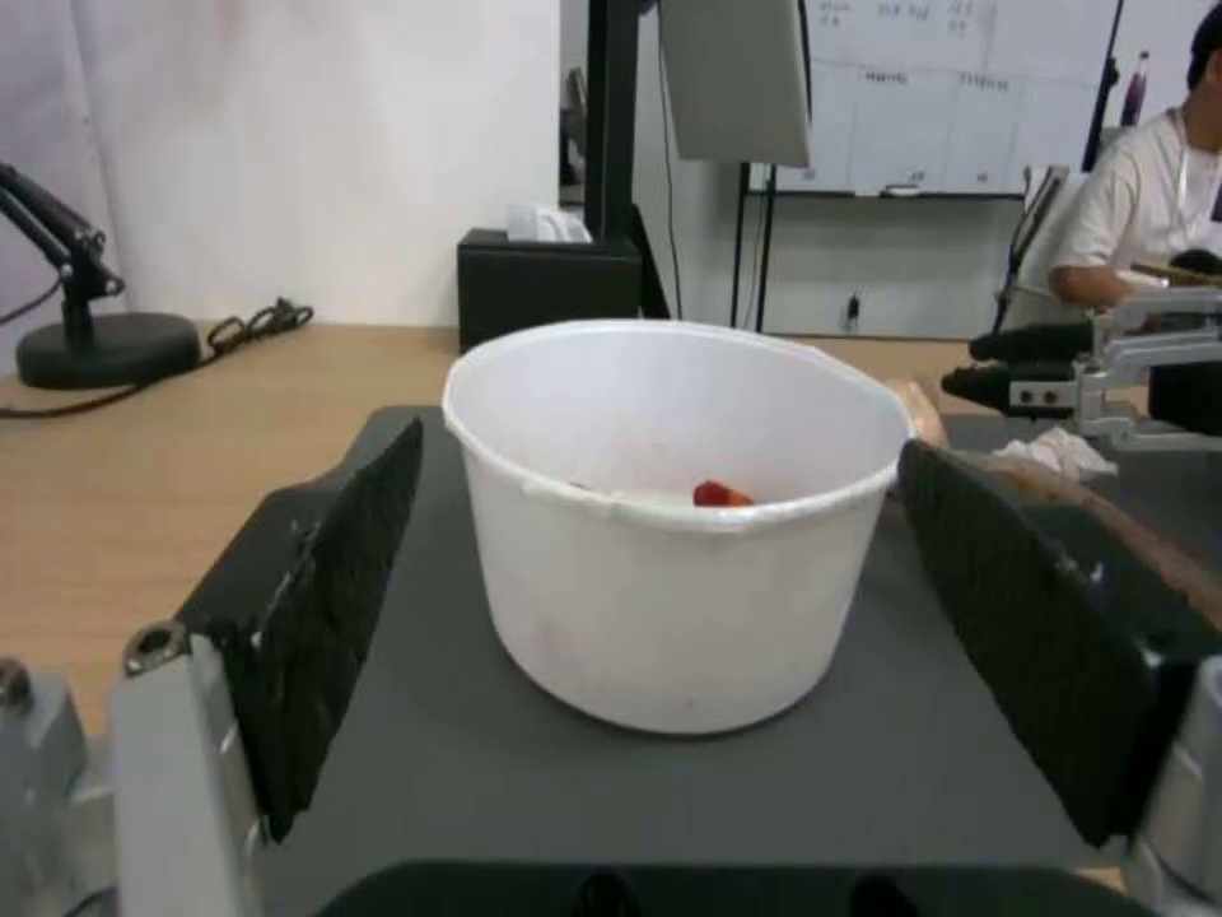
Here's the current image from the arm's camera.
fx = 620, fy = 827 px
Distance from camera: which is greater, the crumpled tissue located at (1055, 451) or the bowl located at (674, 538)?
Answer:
That's the crumpled tissue.
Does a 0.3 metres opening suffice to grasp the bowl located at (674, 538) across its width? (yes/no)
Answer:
yes
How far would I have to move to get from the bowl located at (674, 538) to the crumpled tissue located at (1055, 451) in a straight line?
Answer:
The distance is about 387 millimetres.
